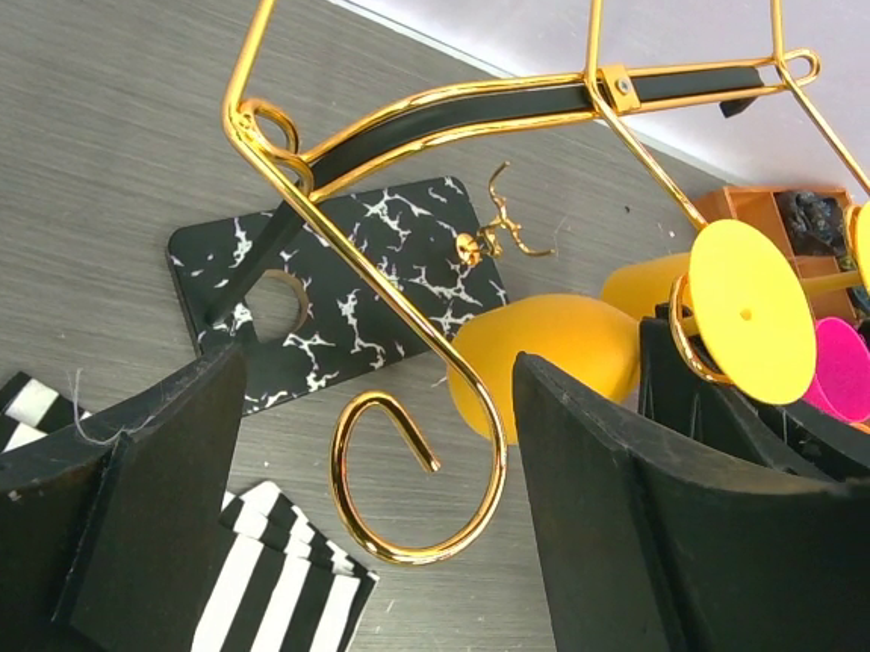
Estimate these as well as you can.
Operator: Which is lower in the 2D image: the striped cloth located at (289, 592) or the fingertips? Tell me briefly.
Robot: In the 2D image, the striped cloth located at (289, 592) appears lower than the fingertips.
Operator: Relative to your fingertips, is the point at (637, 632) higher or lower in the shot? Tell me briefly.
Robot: The point at (637, 632) is lower in the shot.
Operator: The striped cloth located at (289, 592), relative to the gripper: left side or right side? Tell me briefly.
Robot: Hmm, left.
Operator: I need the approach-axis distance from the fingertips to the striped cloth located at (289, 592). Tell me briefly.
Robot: 1.2 cm from the fingertips.
